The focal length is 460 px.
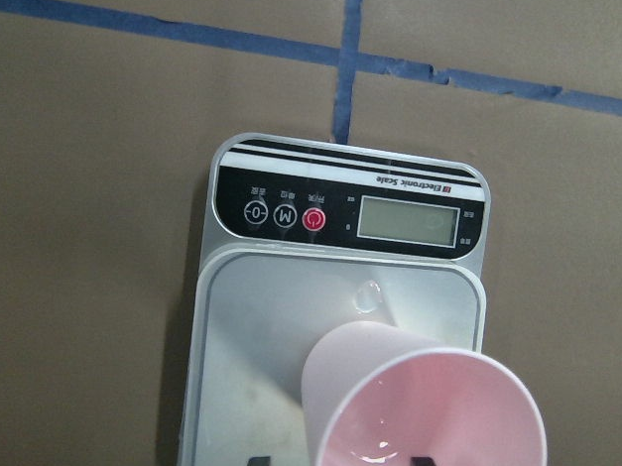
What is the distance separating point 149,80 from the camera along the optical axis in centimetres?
23.6

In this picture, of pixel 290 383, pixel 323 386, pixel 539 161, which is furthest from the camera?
pixel 539 161

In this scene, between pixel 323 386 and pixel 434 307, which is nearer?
pixel 323 386

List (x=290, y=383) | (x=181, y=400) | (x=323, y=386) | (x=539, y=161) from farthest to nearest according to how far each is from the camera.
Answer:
(x=539, y=161) > (x=181, y=400) > (x=290, y=383) > (x=323, y=386)

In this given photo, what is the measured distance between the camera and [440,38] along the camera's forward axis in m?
0.258

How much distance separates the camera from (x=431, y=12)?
0.256m

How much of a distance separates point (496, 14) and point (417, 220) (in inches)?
5.14

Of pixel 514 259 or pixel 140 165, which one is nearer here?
pixel 140 165

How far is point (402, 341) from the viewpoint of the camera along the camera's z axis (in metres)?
0.195

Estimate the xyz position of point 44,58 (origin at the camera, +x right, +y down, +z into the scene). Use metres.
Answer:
(-0.132, -0.086, 0.227)

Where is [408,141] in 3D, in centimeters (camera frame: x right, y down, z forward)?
(5.4, -5.1, 25.8)

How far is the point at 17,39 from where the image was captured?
0.735 feet

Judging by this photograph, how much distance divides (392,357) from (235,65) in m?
0.167

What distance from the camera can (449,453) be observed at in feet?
0.689

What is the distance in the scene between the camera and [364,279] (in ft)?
0.743

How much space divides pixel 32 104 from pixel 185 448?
0.184 metres

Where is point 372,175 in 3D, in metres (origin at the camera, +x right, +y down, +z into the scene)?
(0.031, -0.029, 0.236)

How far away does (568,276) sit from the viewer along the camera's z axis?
11.08 inches

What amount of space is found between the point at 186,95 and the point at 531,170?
20.0cm

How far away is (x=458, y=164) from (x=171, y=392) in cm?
19.4

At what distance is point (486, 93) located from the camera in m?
0.265

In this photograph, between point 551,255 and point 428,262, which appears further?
point 551,255

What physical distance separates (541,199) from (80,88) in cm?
26.1
